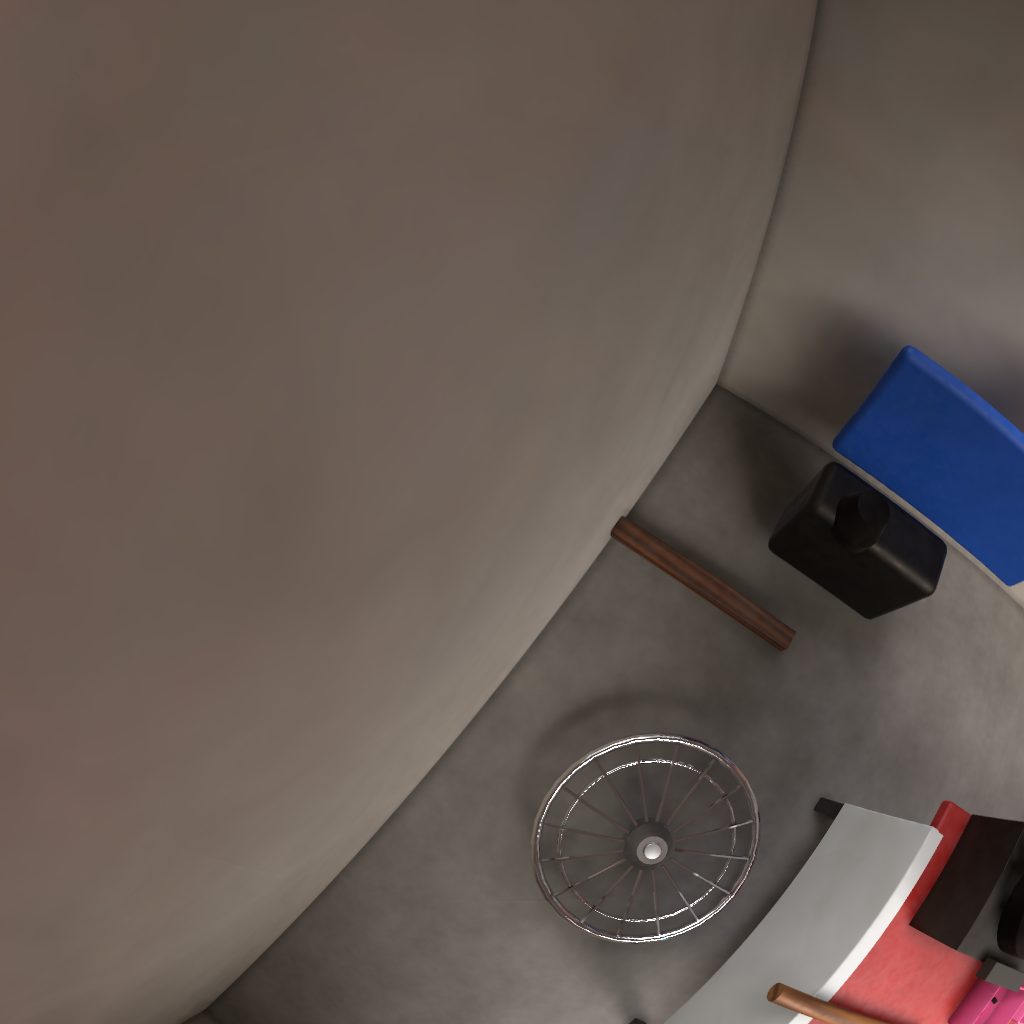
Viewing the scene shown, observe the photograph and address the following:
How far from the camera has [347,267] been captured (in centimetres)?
28.7

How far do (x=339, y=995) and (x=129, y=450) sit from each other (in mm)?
2373

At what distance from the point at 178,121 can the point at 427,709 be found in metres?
1.160

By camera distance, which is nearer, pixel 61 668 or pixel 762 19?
pixel 61 668

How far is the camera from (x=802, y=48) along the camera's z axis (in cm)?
66.3

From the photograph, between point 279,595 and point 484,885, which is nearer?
point 279,595

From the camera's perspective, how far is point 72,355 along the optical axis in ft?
0.546

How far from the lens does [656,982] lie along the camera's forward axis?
121.2cm

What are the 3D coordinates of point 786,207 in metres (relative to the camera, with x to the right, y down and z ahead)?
(0.860, -0.954, 1.183)

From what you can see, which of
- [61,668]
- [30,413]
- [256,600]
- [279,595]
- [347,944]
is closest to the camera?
[30,413]

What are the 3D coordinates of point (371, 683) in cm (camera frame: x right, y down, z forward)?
(-22.0, 26.9, 72.4)

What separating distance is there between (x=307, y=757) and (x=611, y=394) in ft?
2.710

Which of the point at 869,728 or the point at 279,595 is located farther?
the point at 869,728

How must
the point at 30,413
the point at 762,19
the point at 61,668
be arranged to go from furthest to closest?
the point at 762,19 > the point at 61,668 > the point at 30,413

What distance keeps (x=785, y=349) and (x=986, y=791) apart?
219.8 centimetres

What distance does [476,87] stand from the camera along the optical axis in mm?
259

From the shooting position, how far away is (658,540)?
1764 mm

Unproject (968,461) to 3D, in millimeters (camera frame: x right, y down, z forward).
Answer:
(1336, -148, 1010)

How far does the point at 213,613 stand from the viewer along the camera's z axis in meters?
0.354

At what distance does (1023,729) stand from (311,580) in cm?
289.4

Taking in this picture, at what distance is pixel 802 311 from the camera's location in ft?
4.823

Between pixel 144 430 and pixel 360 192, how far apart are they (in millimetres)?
194

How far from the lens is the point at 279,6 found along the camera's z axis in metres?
0.131
